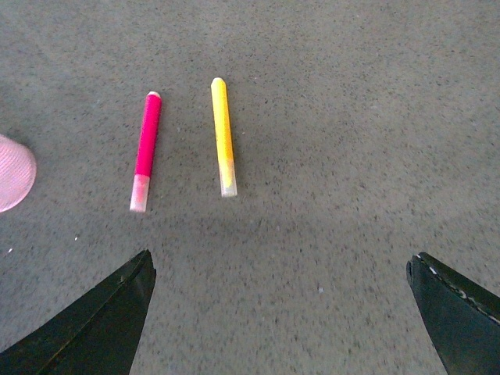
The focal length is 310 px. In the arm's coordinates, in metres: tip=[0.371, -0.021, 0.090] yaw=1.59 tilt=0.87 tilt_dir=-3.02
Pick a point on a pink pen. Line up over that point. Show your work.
Pink pen: at (153, 99)
Spot straight below the gripper: (282, 287)
Offset right in the picture ≈ -0.135 m
Offset up in the picture ≈ 0.192 m
Picture right, in the arm's axes = (cos(yaw), sin(yaw)) = (cos(1.59), sin(1.59)) = (-0.019, 1.000)
Picture up, in the arm's axes = (-sin(yaw), cos(yaw)) = (-1.000, -0.019)
Move = offset right × picture right + offset up × picture up = -0.135 × (-0.019, 1.000) + 0.192 × (-1.000, -0.019) = (-0.189, -0.139) m
New position = tip + move = (0.371, -0.021) + (-0.189, -0.139) = (0.182, -0.160) m
Distance to move = √((-0.189)² + (-0.139)²) = 0.235 m
Lined up to begin with (within 0.02 m)? 0.235 ≥ 0.02, so no
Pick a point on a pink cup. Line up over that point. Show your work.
Pink cup: at (18, 163)
Spot straight below the gripper: (282, 287)
Offset right in the picture ≈ -0.266 m
Offset up in the picture ≈ 0.115 m
Picture right, in the arm's axes = (cos(yaw), sin(yaw)) = (cos(1.59), sin(1.59)) = (-0.019, 1.000)
Picture up, in the arm's axes = (-sin(yaw), cos(yaw)) = (-1.000, -0.019)
Move = offset right × picture right + offset up × picture up = -0.266 × (-0.019, 1.000) + 0.115 × (-1.000, -0.019) = (-0.110, -0.268) m
New position = tip + move = (0.371, -0.021) + (-0.110, -0.268) = (0.261, -0.289) m
Distance to move = √((-0.110)² + (-0.268)²) = 0.290 m
Lined up to begin with (within 0.02 m)? 0.290 ≥ 0.02, so no
